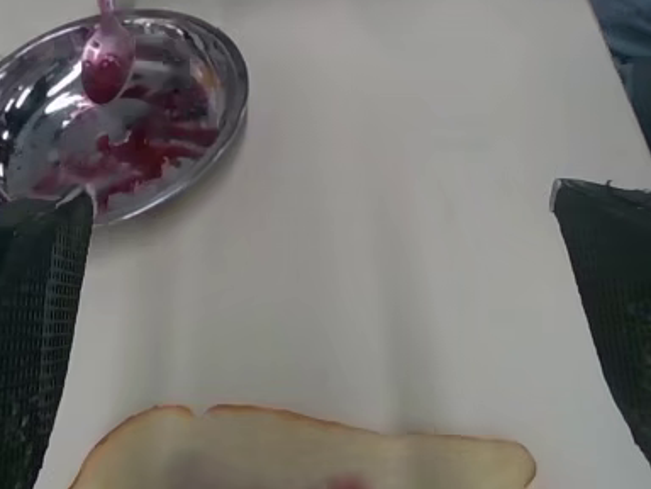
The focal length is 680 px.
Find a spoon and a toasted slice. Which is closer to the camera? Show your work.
Spoon: pixel (107, 58), depth ≈ 32.9 cm
Toasted slice: pixel (231, 477), depth ≈ 19.9 cm
Compare the depths: 19.9 < 32.9
Answer: toasted slice
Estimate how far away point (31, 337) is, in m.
0.075
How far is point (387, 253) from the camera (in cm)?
25.3
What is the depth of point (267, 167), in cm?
29.2
